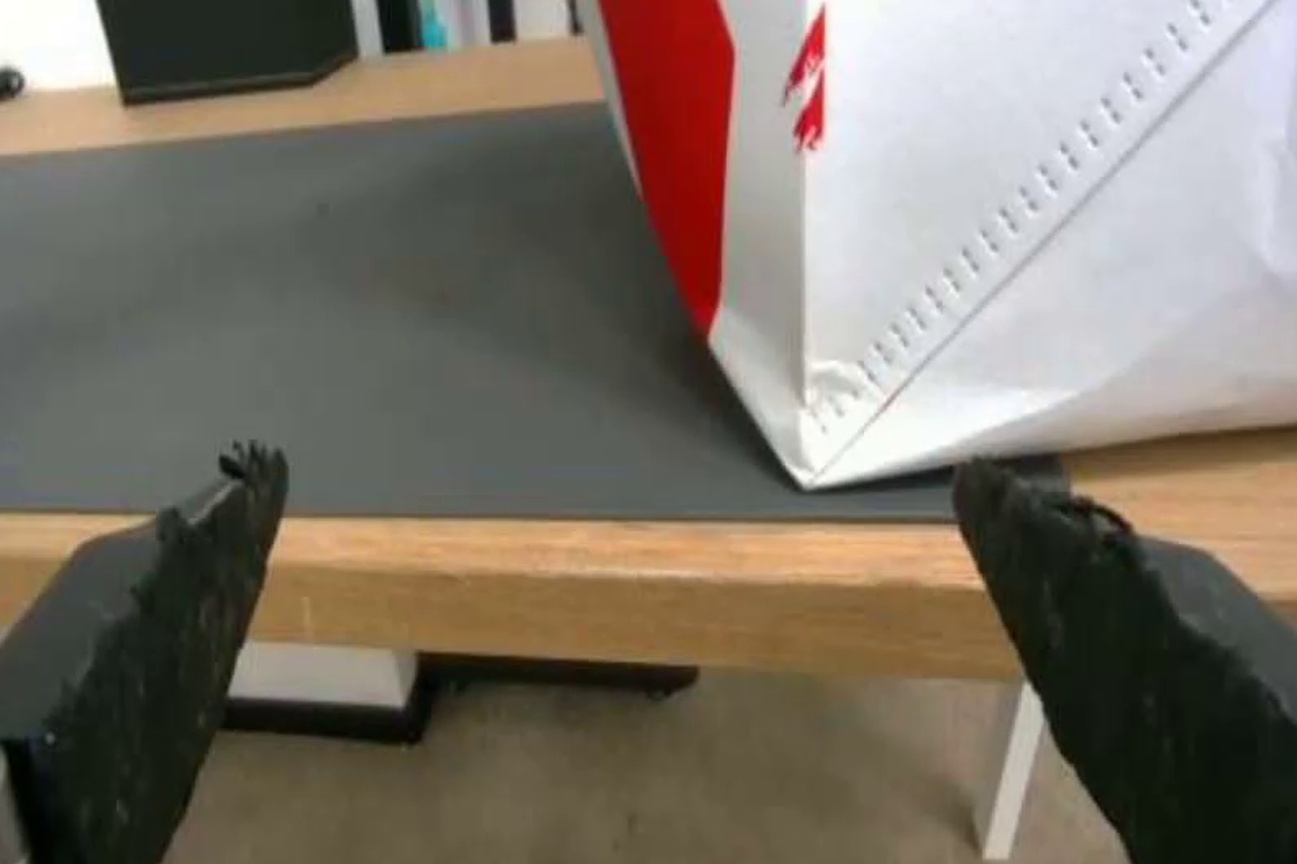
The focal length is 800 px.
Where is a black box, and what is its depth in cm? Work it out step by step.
Location: (251, 13)
Endpoints: (107, 35), (350, 0)
Size in pixels = sqrt((350 - 107)**2 + (35 - 0)**2) = 246 px
Real size ~ 22.6 cm
Depth = focal length * real size / size in pixels = 800 * 22.6 / 246 = 73.5 cm
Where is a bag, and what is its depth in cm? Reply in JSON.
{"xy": [984, 153], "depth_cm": 19.4}
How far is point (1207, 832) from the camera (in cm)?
7.9
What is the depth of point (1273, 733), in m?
0.073
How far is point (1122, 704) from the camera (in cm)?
9.0
